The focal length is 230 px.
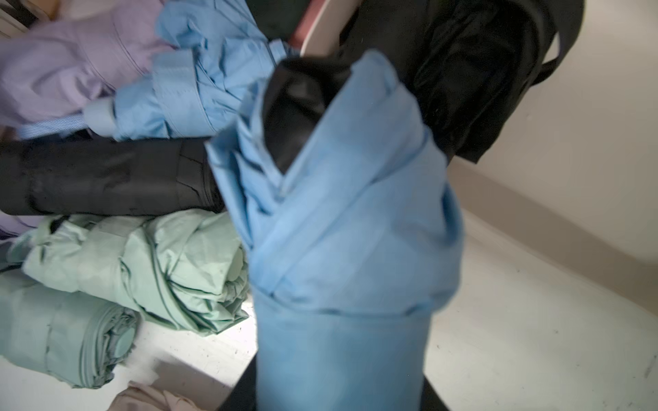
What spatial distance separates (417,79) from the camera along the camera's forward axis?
17.2 centimetres

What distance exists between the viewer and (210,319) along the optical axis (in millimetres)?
162

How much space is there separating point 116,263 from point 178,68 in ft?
0.453

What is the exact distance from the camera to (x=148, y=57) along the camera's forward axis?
0.181 meters

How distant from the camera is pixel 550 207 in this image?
21.0 centimetres

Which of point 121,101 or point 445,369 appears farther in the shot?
point 445,369

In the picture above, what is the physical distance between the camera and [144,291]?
159 millimetres

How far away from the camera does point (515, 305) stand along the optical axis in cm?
20.8

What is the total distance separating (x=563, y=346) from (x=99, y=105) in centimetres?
42.8

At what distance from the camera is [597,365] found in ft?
0.667

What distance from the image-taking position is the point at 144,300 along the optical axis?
6.29 inches

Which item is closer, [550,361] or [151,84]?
[151,84]

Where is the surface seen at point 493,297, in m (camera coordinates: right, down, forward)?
(0.147, 0.080, 0.208)

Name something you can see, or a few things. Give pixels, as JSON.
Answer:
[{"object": "blue umbrella", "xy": [349, 220]}]

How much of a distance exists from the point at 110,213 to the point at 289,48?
18.6 centimetres

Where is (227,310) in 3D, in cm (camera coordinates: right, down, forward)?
(-7.4, 7.2, 16.6)

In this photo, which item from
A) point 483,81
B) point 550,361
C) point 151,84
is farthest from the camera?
point 550,361

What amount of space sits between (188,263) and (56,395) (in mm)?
201
